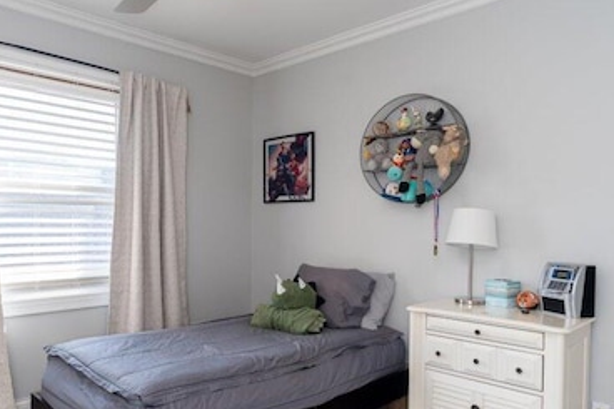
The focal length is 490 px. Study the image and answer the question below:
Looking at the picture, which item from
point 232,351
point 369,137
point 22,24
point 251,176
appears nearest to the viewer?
point 232,351

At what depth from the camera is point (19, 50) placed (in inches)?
109

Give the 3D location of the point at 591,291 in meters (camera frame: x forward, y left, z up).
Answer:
(2.55, -1.34, -0.43)

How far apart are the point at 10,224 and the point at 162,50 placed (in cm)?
163

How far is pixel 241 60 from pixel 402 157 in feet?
5.49

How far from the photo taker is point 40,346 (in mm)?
2816

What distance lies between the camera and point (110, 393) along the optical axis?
185 centimetres

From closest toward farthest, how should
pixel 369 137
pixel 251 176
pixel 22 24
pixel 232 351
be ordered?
1. pixel 232 351
2. pixel 22 24
3. pixel 369 137
4. pixel 251 176

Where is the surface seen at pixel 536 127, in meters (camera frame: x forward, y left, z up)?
(2.85, -1.20, 0.40)

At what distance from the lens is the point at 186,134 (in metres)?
3.60

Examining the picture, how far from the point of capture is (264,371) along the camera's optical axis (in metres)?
2.26

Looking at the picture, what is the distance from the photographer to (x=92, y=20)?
309cm

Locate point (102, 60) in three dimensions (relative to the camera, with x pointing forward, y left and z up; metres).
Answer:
(3.19, 1.37, 0.95)

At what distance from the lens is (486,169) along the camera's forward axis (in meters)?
3.00

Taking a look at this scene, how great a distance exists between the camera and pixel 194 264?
3.69 meters

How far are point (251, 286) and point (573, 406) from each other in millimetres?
2451

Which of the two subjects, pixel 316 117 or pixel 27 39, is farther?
pixel 316 117

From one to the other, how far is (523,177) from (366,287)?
1.08 meters

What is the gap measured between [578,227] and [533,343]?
0.71 m

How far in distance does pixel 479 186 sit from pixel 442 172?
0.22 meters

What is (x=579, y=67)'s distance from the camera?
108 inches

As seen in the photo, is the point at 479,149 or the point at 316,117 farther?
the point at 316,117
